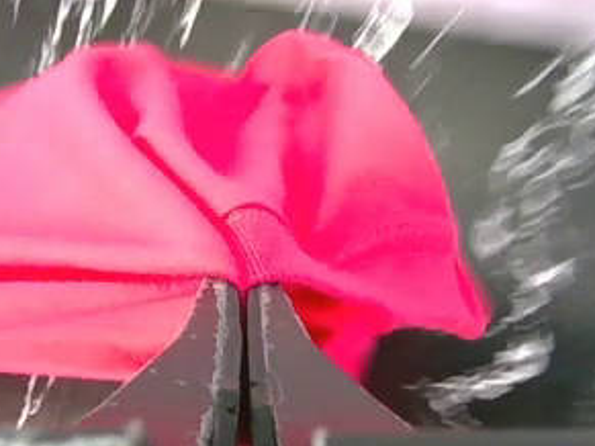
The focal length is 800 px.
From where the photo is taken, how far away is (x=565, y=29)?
1.652 ft

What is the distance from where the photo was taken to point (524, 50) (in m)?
0.503

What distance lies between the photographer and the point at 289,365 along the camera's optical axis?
9.9 cm

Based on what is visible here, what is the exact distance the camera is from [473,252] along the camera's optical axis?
1.566ft

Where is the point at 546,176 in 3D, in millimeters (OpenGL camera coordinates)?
(147, 28, -482)

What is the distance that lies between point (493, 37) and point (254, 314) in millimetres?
428

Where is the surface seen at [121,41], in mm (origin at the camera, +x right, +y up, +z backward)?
(-123, 126, -546)

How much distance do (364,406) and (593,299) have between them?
406 millimetres

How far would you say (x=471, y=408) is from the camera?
0.456m

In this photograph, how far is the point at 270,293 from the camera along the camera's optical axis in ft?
0.432

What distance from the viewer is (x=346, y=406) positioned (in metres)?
0.087

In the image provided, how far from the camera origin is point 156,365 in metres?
0.099

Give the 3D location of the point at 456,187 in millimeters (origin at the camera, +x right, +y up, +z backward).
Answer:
(95, 22, -488)

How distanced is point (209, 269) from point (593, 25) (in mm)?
409

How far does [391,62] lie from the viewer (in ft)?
1.688
